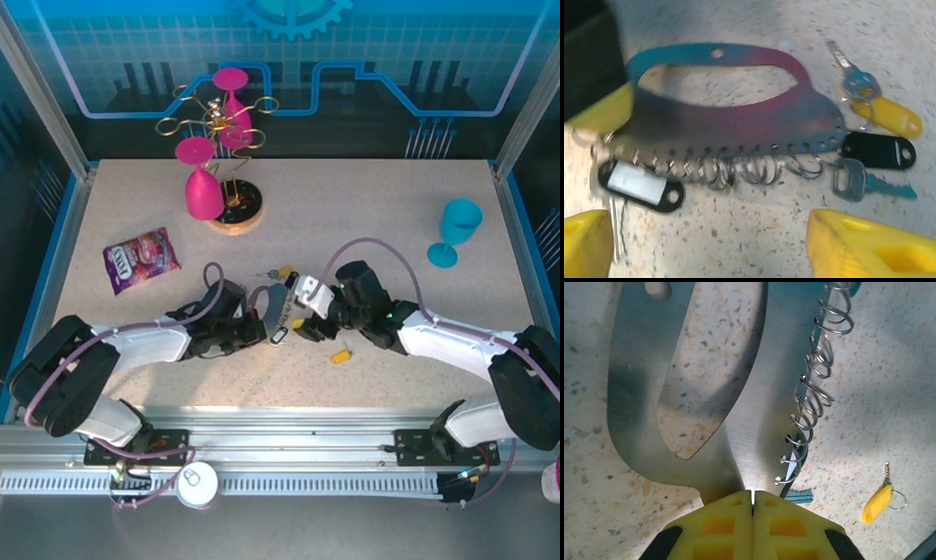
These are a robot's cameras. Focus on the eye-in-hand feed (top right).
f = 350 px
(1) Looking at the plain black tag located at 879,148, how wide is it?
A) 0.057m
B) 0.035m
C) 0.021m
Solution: C) 0.021m
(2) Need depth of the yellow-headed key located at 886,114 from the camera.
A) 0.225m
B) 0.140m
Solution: A) 0.225m
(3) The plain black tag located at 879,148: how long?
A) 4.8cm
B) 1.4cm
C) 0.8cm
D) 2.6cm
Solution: A) 4.8cm
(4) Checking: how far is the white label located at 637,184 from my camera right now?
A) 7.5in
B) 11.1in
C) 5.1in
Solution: A) 7.5in
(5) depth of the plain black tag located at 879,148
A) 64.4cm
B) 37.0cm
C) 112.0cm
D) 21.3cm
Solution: D) 21.3cm
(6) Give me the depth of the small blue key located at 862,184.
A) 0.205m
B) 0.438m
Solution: A) 0.205m
